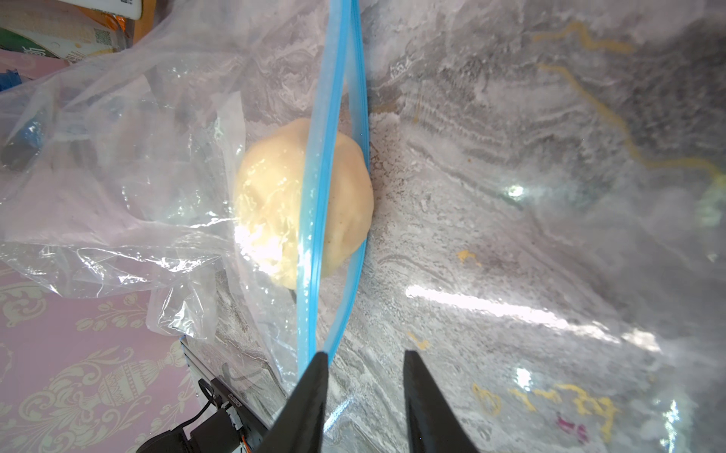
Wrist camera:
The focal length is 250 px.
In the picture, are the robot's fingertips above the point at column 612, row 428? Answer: Yes.
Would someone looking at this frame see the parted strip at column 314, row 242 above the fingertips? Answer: Yes.
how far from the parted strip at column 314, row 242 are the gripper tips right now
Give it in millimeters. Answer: About 50 mm straight-line.
